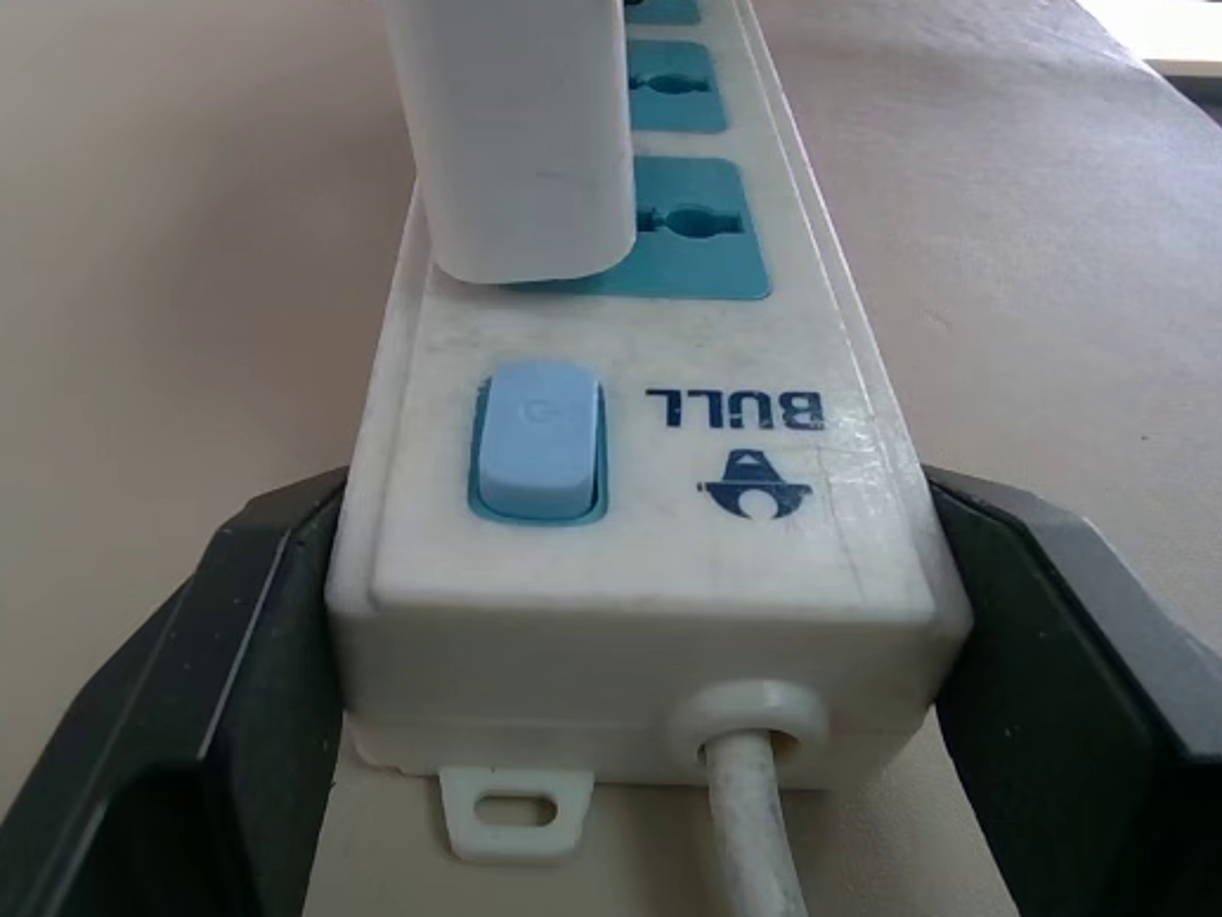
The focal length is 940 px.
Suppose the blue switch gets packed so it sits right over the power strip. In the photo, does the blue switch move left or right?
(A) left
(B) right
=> B
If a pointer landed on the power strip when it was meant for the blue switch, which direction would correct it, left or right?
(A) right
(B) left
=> B
